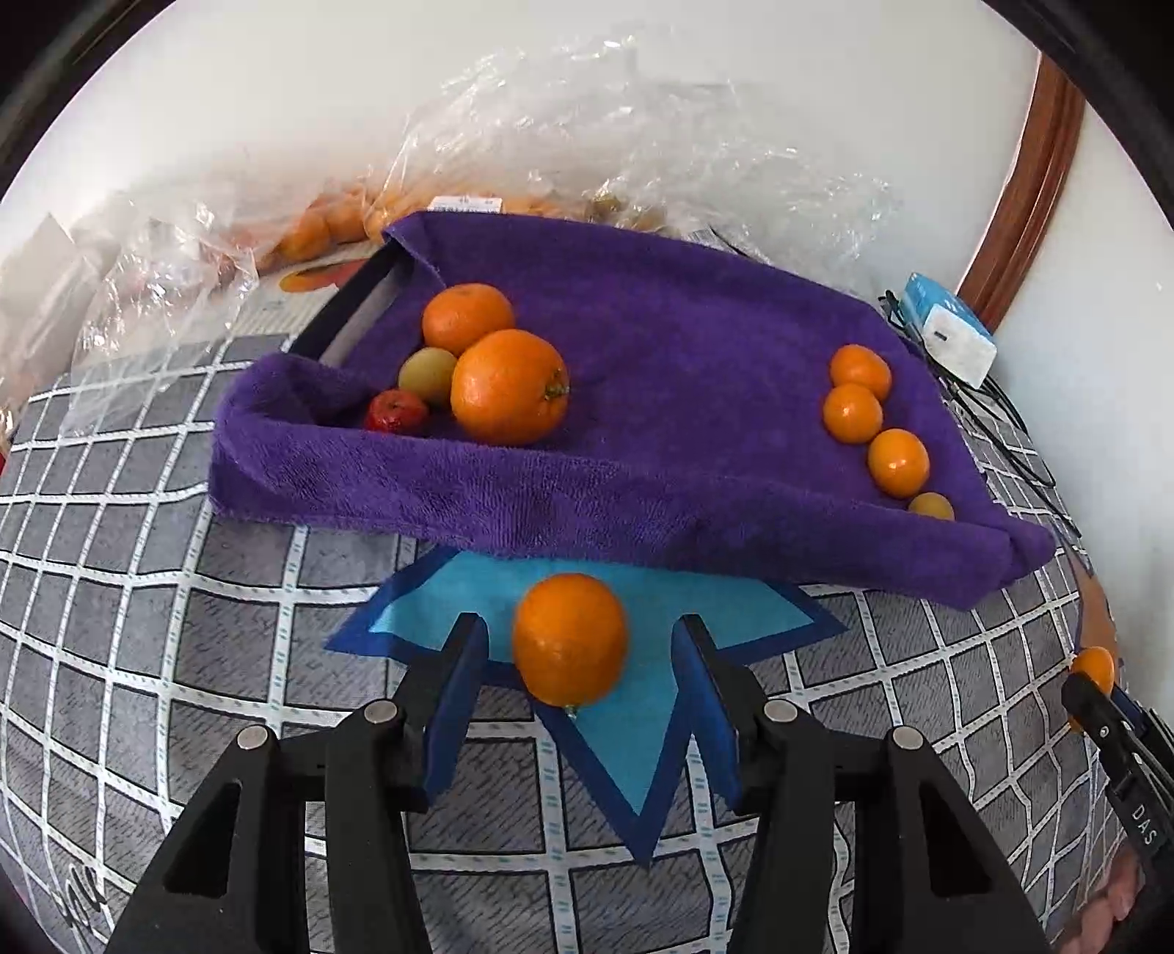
The distance between the lens and the yellow-green fruit near <425, 372> is 16 cm.
The straight-line distance between the purple towel near <690, 452> and the yellow-green fruit near <425, 372> is 11 cm.
From where the picture was taken, the big orange near <569, 624> is about 11 cm away.
The depth at the red apple near <393, 412> is 15 cm.
